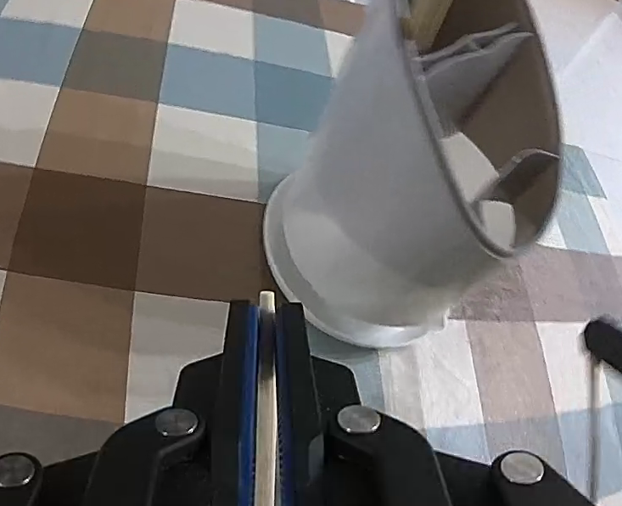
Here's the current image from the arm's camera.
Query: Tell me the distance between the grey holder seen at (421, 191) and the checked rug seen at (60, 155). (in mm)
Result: 195
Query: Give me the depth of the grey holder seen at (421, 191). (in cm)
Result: 16.9
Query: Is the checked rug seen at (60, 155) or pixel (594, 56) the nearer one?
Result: checked rug seen at (60, 155)
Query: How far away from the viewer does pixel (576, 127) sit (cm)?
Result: 127.5
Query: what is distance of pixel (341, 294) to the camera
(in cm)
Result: 23.1
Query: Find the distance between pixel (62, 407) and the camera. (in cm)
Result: 19.8
